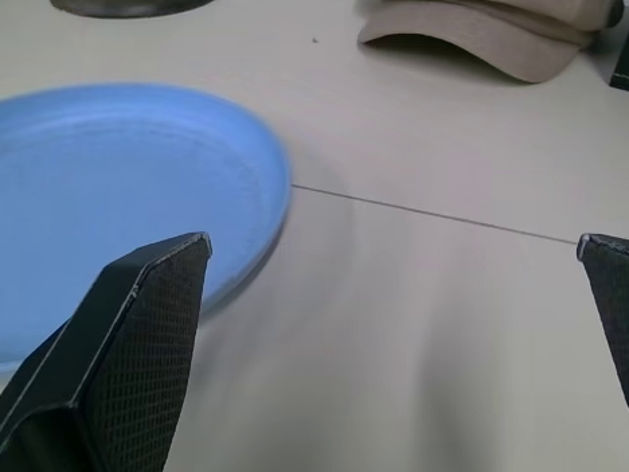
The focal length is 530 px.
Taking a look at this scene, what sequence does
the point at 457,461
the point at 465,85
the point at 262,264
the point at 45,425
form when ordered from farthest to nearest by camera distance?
the point at 465,85
the point at 262,264
the point at 457,461
the point at 45,425

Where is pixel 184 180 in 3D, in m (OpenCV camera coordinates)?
(-0.067, -0.029, 0.275)

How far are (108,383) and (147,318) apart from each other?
12 mm

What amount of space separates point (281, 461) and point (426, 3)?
1.151 ft

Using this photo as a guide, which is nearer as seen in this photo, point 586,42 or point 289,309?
point 289,309

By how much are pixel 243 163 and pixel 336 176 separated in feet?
0.167

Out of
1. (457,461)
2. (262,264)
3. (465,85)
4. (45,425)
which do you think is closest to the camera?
(45,425)

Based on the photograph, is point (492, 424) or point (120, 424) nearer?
point (120, 424)

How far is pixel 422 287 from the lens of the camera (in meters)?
0.229

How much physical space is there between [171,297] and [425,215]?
201 mm

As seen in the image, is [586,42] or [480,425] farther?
[586,42]

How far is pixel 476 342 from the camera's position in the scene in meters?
0.207

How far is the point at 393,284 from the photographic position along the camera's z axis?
0.752ft

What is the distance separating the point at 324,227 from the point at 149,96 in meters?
0.128

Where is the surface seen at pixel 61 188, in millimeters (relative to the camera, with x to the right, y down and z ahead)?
(-129, -24, 268)

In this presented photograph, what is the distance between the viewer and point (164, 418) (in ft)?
0.256

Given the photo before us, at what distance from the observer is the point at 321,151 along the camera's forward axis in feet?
0.994

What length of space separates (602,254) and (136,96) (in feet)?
0.866

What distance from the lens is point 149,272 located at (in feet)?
0.248

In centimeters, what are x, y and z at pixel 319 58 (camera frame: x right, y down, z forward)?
(0.4, -13.6, 40.4)

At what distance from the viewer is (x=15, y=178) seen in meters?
0.272

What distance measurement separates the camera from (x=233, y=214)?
249 mm

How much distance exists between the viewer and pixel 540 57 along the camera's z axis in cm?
38.8
